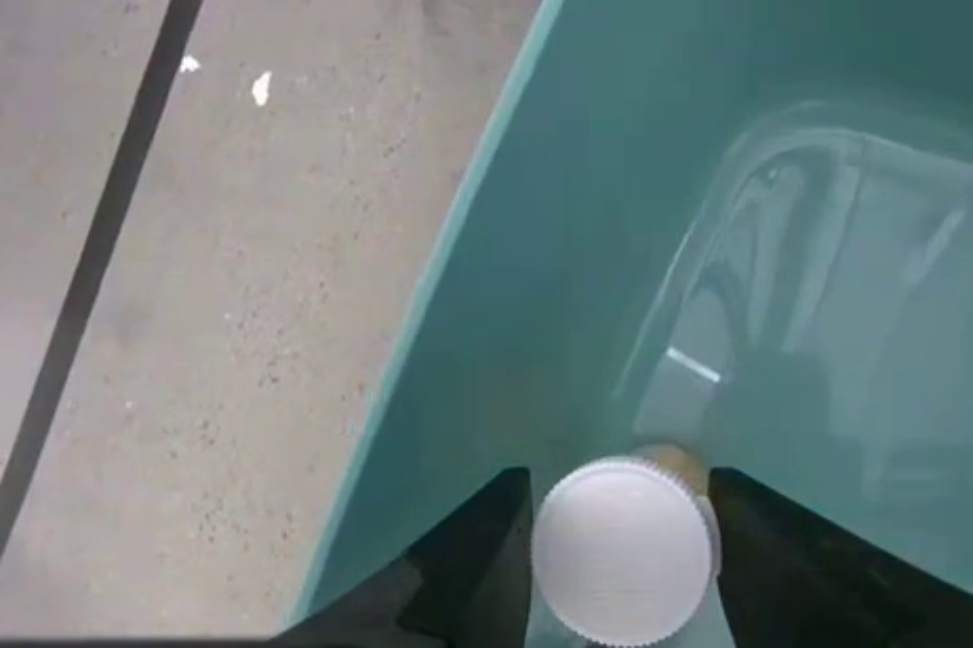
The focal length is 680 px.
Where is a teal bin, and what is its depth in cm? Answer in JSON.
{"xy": [835, 249], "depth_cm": 15.0}
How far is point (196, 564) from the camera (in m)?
0.201
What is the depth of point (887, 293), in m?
0.147
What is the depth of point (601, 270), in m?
0.135
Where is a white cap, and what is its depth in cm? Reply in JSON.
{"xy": [624, 531], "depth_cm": 9.4}
